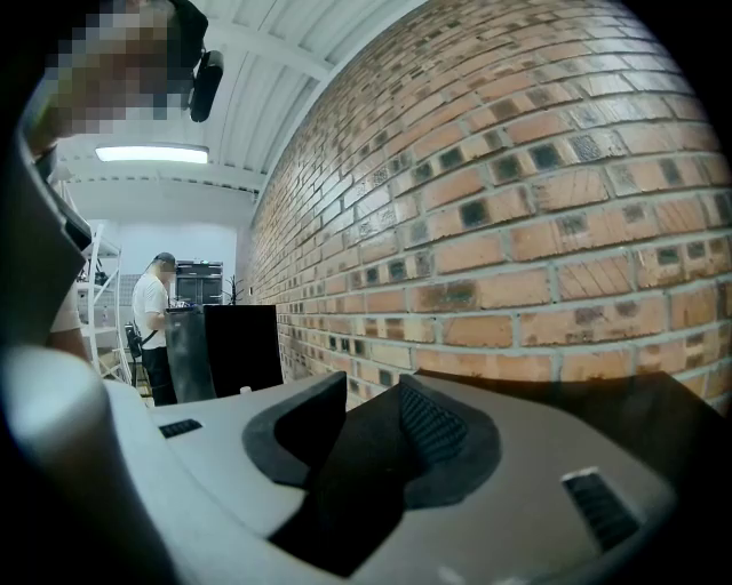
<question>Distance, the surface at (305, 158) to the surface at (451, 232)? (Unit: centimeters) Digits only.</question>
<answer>88.7</answer>
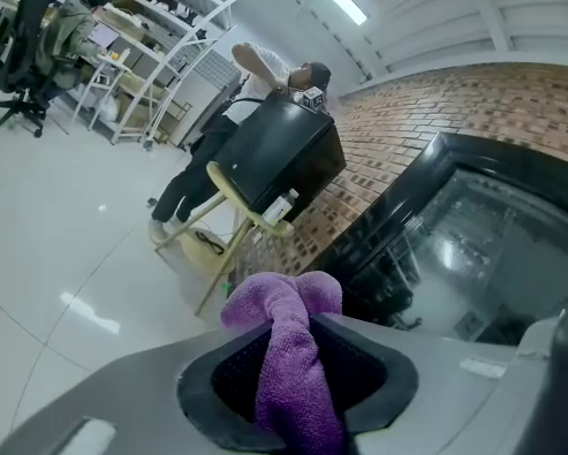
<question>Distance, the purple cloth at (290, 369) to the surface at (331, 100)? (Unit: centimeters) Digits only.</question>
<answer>313.1</answer>
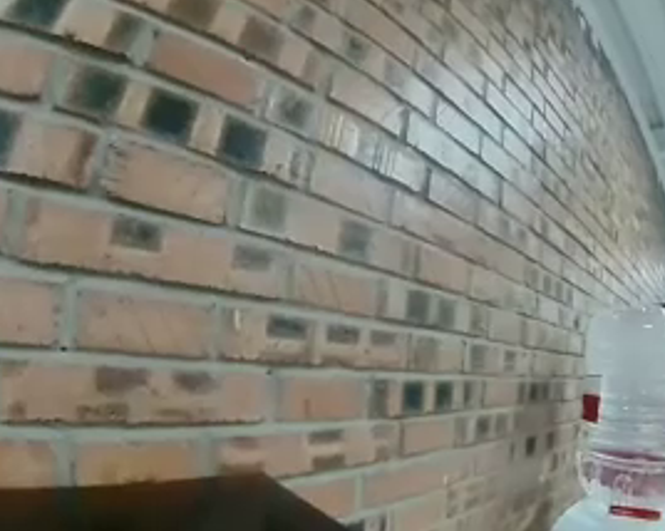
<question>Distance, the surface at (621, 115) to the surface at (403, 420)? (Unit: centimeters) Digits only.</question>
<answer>164.7</answer>
